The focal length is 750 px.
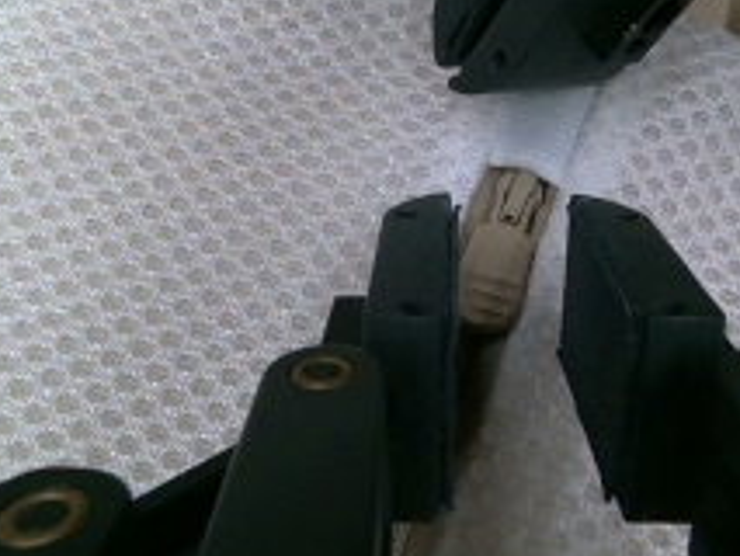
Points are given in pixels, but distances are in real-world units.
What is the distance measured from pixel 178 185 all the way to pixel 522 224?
0.054 meters

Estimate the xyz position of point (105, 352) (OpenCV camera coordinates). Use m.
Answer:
(-0.037, 0.011, 0.112)

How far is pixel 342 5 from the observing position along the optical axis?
4.89 inches

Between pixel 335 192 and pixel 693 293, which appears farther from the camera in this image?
pixel 335 192

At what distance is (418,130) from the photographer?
12.0 cm

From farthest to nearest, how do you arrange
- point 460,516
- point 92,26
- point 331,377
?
point 92,26 > point 460,516 > point 331,377

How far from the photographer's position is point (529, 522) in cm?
10.4

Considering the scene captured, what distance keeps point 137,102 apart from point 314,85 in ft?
0.092

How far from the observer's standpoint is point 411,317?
0.065 m

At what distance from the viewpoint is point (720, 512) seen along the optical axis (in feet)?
0.199

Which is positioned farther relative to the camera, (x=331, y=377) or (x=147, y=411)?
(x=147, y=411)

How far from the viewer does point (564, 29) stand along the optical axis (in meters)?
0.090

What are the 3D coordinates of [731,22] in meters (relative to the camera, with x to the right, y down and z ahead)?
(0.064, -0.046, 0.126)

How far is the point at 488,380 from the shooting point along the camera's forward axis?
0.108 metres

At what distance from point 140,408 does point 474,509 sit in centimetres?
4.9

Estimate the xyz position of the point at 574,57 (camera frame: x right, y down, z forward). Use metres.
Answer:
(0.027, -0.029, 0.094)

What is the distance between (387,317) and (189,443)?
0.178ft

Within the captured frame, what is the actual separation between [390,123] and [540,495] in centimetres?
6.1

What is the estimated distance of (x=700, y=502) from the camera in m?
0.065

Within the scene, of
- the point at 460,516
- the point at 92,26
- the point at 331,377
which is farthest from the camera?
the point at 92,26

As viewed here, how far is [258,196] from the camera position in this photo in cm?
12.0

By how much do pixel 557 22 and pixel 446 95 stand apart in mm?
34
